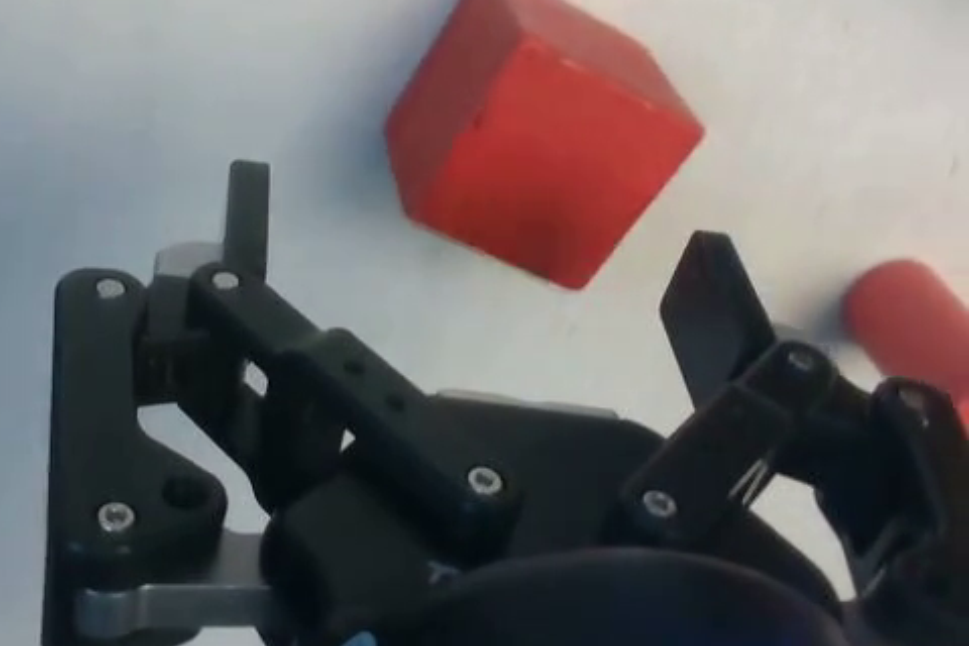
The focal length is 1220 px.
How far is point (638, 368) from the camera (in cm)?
37.2
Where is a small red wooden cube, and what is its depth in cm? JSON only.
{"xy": [542, 120], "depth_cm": 26.5}
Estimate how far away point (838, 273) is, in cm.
35.6
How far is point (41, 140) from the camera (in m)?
0.315
